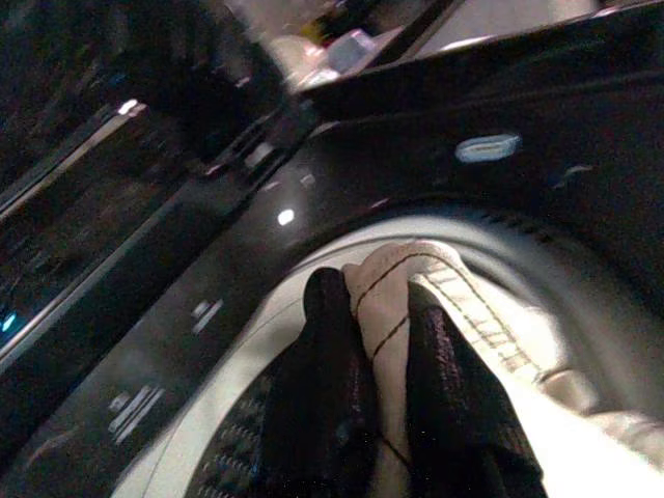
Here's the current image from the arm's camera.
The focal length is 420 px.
Question: What distance separates the point at [185, 463] from the camera in m?
Answer: 0.378 m

Question: Identify the one closer to the camera: the point at [327, 132] or the pale garment seen at [389, 311].
Answer: the pale garment seen at [389, 311]

Question: Estimate depth: the point at [121, 481]. Answer in m.
Answer: 0.408 m

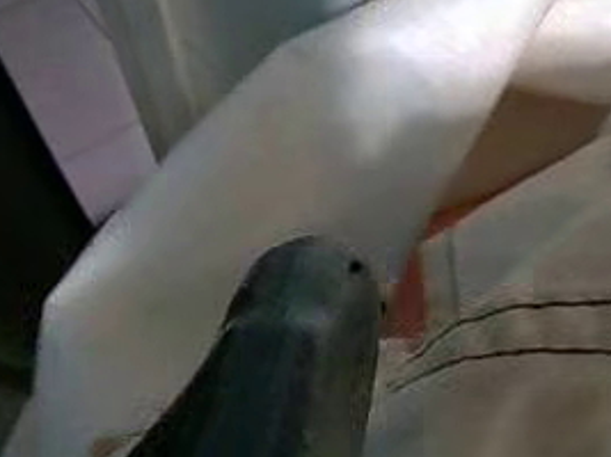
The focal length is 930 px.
Question: What distance separates the point at [410, 140] from the camera in m?
Answer: 0.237 m

Question: Identify the one closer to the camera: the point at [541, 277] or the point at [543, 12].
Answer: the point at [541, 277]

Question: Estimate depth: the point at [554, 268]. Answer in m.
Answer: 0.142 m

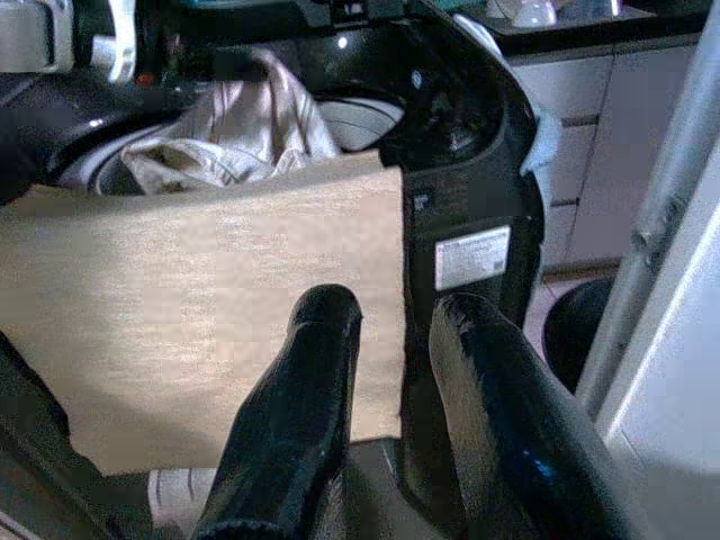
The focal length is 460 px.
Question: What distance separates the black washing machine seen at [466, 170] from the camera in m?
Answer: 0.326 m

Question: Identify the one closer to the camera: the point at [385, 204] or the point at [708, 66].
Answer: the point at [708, 66]

Question: Estimate depth: the tan cloth seen at [203, 304]. Answer in m.
Answer: 0.352 m

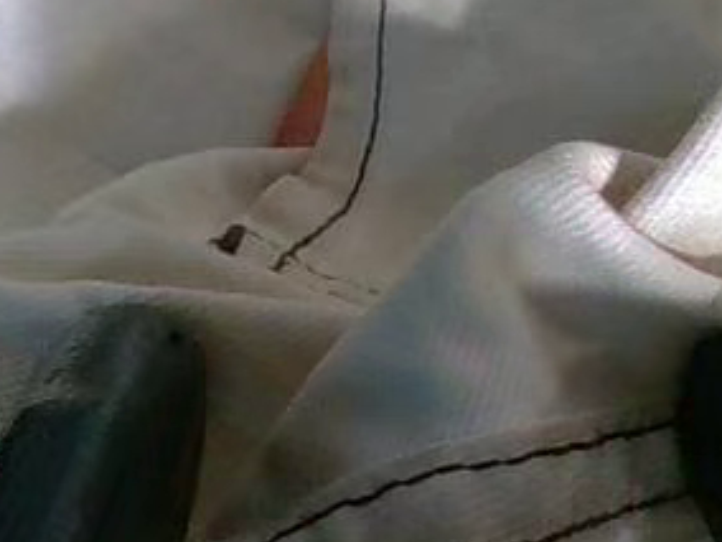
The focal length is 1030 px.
Question: What distance separates the point at [280, 143] from the camera in m?
Answer: 0.155 m

Question: Identify the one closer to the camera: the orange garment seen at [316, 85] or the point at [423, 461].
Answer: the point at [423, 461]

Question: Estimate depth: the point at [657, 385]. Answer in m.
Answer: 0.096 m

